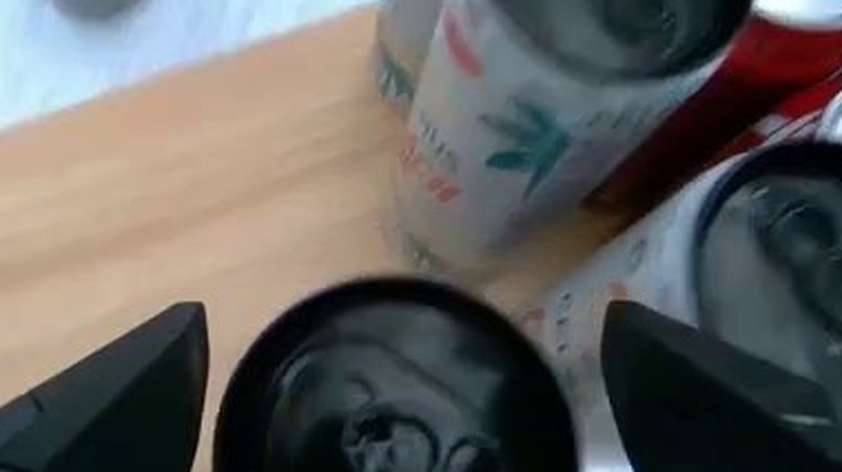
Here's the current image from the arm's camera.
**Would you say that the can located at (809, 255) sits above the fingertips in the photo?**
Yes.

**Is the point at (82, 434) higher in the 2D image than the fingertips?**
No.

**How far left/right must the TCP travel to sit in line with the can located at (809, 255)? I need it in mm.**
Looks like 70 millimetres right.

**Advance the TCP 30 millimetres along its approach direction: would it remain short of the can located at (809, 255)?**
no

